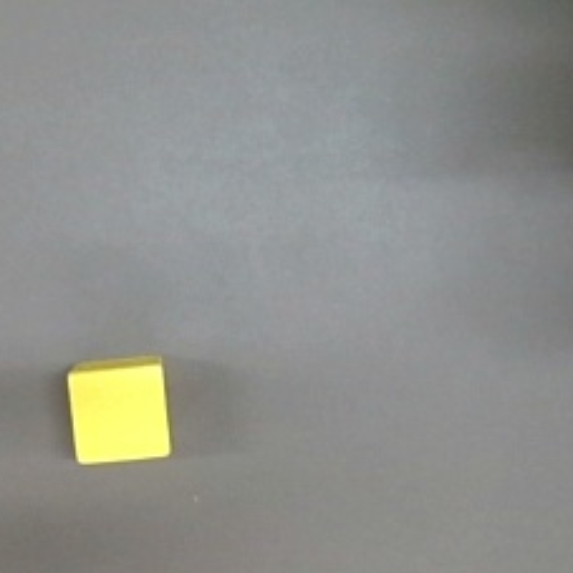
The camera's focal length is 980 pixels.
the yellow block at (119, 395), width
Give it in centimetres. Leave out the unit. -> 4.9
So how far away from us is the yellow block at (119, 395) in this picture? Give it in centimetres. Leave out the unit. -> 51.0
